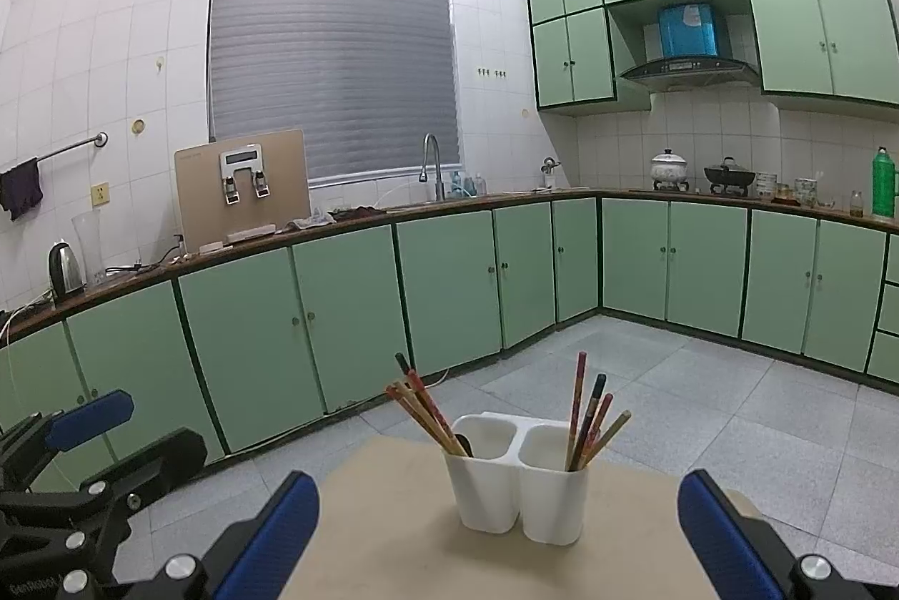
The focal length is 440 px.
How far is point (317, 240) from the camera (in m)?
1.463
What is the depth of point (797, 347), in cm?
183.4
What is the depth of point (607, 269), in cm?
260.9
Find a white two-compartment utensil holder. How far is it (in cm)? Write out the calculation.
Pixel: (515, 475)
Endpoints: (447, 468), (587, 487)
Size in the image = sqrt((587 - 447)^2 + (487 - 468)^2) = 141 px
Physical size ≈ 14.3 cm
Distance from the camera = focal length * physical size / size in the image = 440 * 14.3 / 141 = 44.6 cm
